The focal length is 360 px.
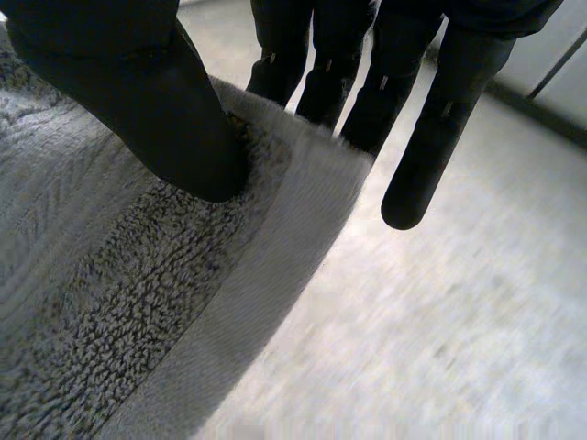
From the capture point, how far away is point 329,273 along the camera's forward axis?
0.625 meters

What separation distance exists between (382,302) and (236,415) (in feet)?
0.967

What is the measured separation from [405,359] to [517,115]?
103.8 cm

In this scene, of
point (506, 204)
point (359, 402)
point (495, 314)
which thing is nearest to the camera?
point (359, 402)

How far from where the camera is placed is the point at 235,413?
456 mm

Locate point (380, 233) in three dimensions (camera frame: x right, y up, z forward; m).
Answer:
(0.177, -0.032, 0.712)

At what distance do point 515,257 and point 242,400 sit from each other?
0.632 metres

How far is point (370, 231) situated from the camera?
27.91 inches

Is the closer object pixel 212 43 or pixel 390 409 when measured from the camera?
pixel 390 409

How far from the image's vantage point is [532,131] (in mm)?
1148

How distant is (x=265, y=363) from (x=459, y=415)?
0.293 metres

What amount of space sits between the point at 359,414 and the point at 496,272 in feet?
1.385

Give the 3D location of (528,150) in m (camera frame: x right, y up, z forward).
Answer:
(0.708, 0.197, 1.064)

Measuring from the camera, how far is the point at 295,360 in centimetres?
51.7

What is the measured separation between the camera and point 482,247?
75.6 centimetres

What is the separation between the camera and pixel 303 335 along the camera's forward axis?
54.2 centimetres

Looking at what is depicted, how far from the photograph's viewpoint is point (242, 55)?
999 mm

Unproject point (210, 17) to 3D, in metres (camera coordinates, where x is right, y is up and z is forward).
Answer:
(-0.243, 0.607, 1.093)

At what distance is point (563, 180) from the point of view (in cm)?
100.0

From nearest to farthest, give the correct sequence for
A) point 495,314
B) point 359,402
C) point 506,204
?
point 359,402
point 495,314
point 506,204

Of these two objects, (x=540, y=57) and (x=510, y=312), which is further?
(x=540, y=57)

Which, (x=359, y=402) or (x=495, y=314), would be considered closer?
(x=359, y=402)

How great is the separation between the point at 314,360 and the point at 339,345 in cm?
4.9
